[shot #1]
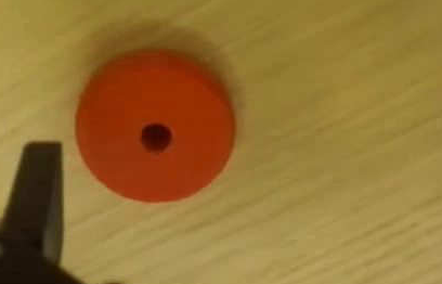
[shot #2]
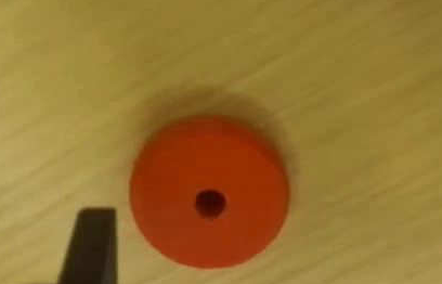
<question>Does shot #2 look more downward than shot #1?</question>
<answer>no</answer>
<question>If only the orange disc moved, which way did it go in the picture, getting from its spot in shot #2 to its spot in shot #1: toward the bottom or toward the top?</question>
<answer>toward the top</answer>
